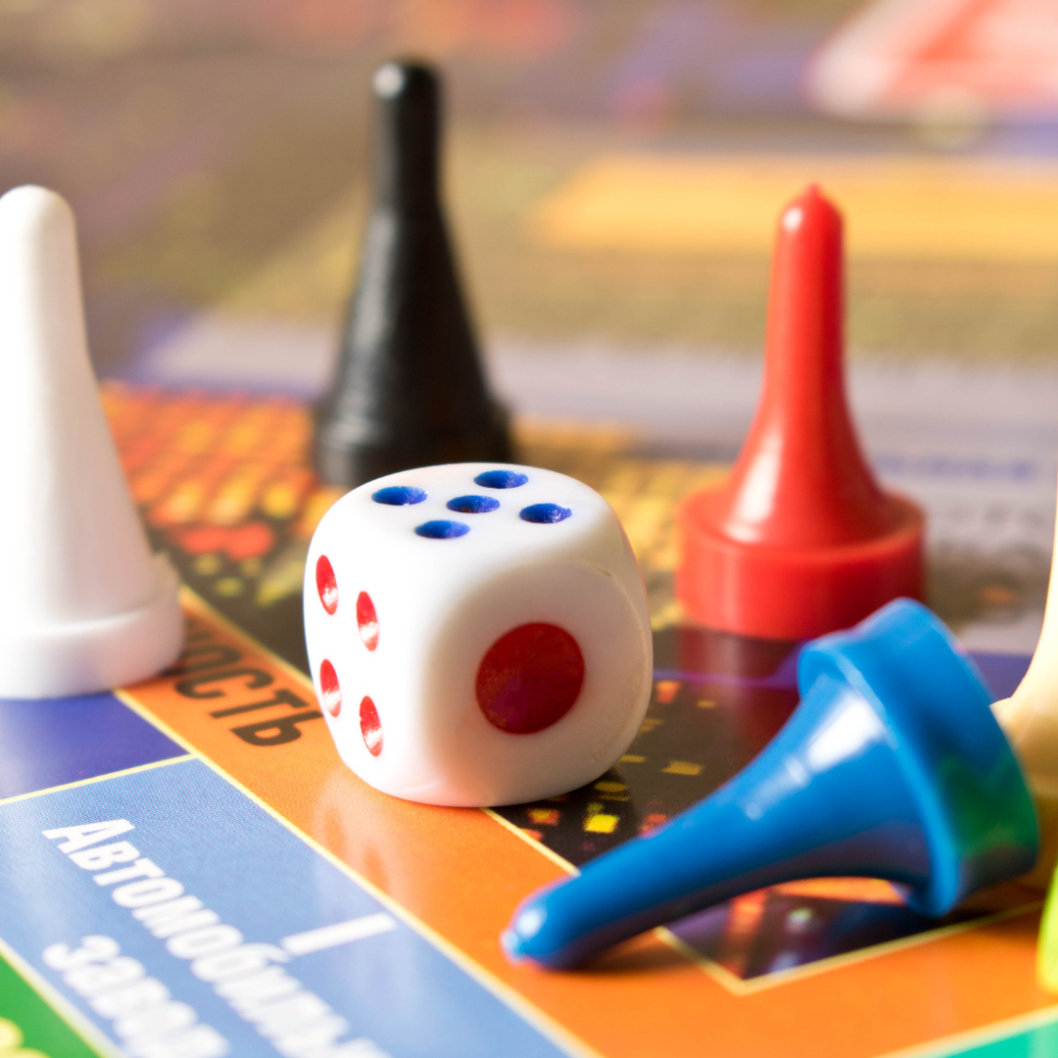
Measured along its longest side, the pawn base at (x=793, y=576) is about 0.5 inches.
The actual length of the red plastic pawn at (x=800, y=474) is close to 0.9 inches.
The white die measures 0.7 inches across.
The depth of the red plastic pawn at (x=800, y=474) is 5.0 inches.
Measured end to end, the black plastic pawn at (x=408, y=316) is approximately 1.0 inches.
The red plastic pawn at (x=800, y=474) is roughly 0.5 inches across.
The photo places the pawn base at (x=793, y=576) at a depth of 5.0 inches.
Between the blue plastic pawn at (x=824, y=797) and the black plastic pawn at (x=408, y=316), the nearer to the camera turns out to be the blue plastic pawn.
